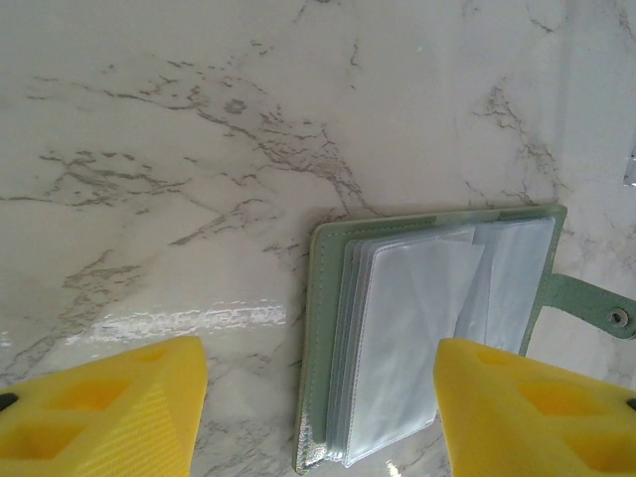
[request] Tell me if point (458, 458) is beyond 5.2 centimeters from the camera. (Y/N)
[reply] Y
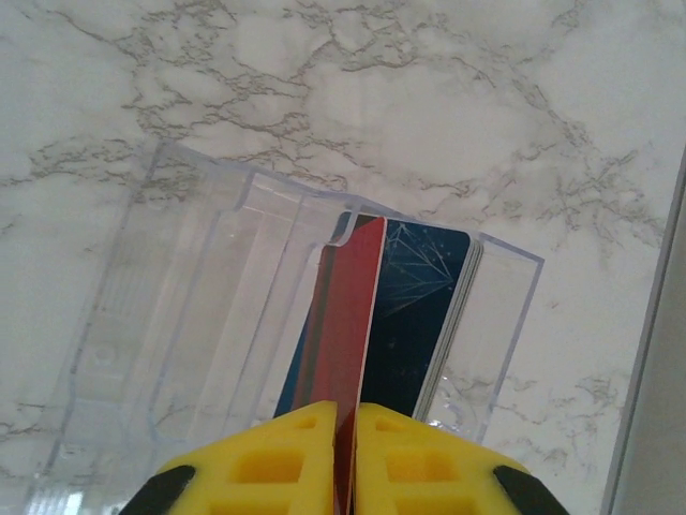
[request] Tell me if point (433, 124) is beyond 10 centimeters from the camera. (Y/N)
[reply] Y
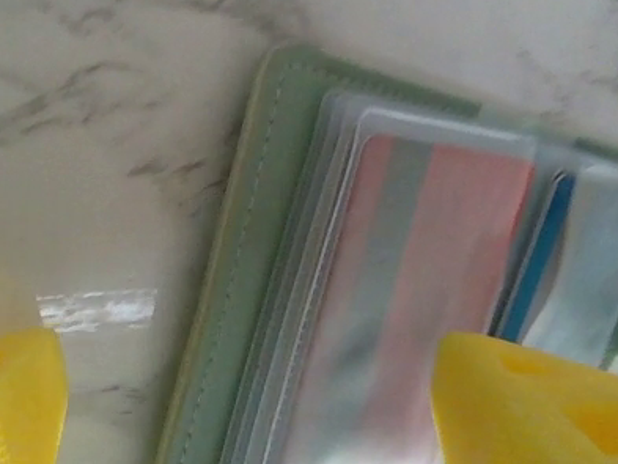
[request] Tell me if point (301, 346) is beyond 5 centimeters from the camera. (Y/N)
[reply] Y
